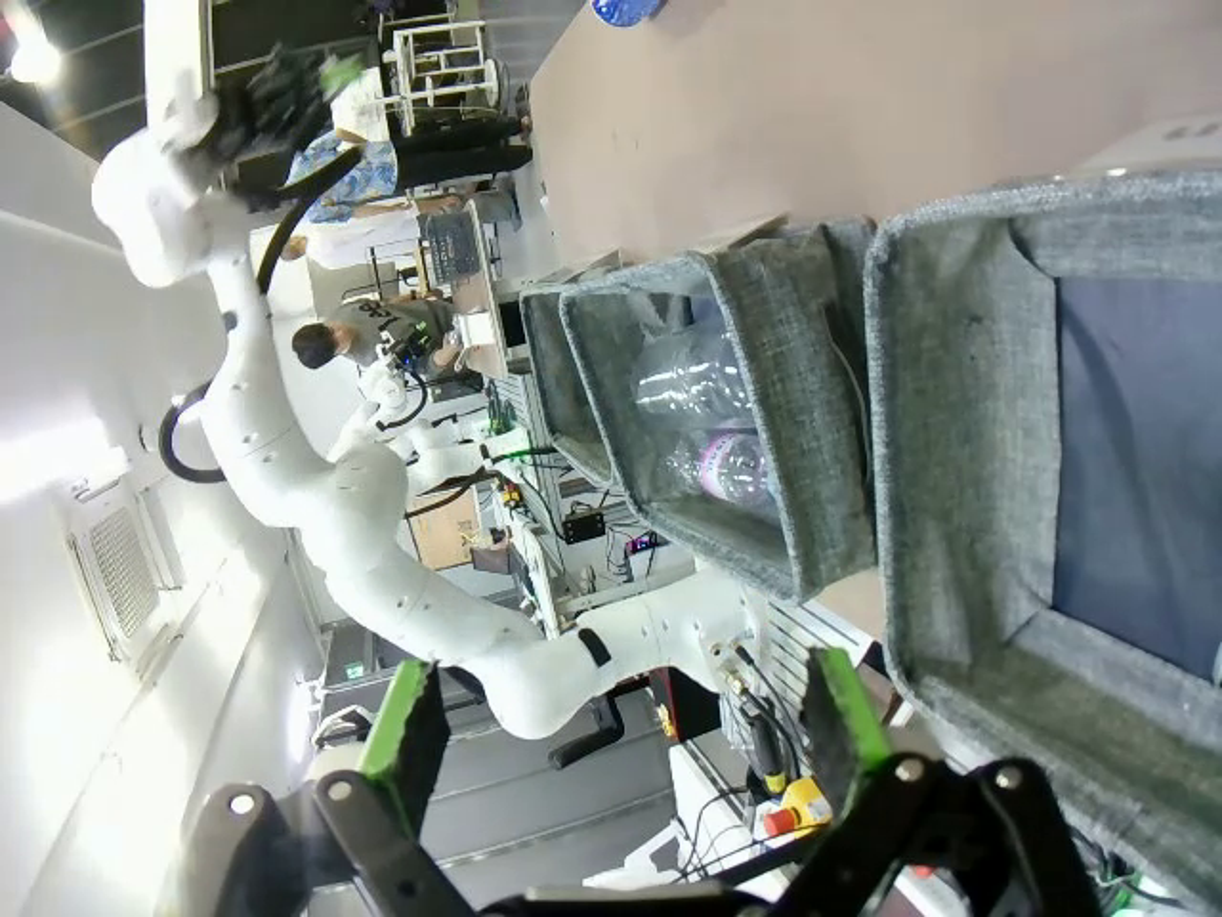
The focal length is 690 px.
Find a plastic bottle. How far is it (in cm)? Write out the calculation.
Position in the image: (690, 381)
Opposite edges: (688, 329), (696, 428)
Size in the image = √((696 − 688)² + (428 − 329)²) = 99 px
Actual size ≈ 8.2 cm
Distance from the camera = focal length × actual size / size in the image = 690 × 8.2 / 99 = 57.2 cm
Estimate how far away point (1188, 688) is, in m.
0.208
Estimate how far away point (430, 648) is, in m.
0.830
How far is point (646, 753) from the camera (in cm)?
441.2
